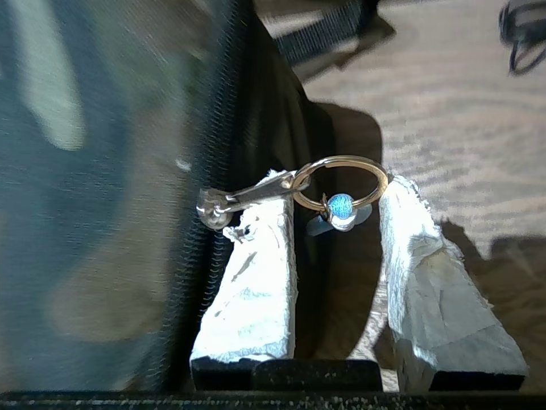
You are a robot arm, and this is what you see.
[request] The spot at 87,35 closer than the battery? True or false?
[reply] I can't answer that: there isn't a battery in the photo.
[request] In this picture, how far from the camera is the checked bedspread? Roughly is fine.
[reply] This image doesn't seem to have a checked bedspread in it.
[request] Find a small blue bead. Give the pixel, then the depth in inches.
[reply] 340,206, 5in
